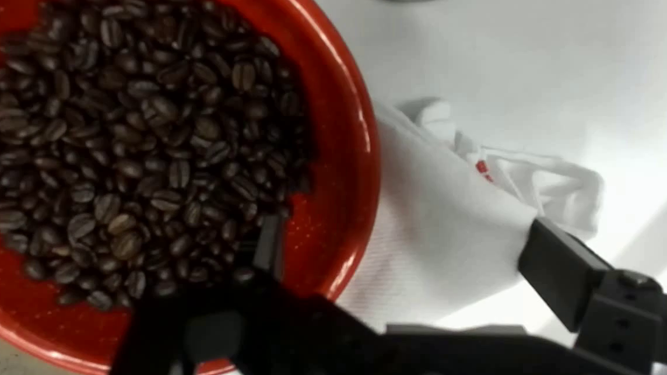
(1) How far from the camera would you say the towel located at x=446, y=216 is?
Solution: 0.152 metres.
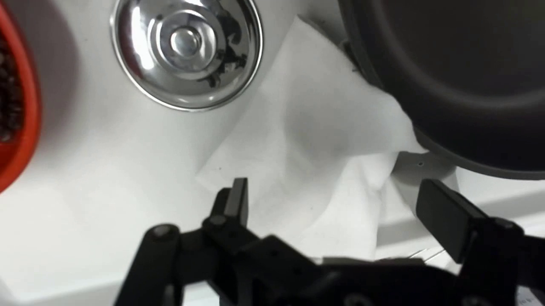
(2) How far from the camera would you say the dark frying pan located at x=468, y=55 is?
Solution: 0.220 metres.
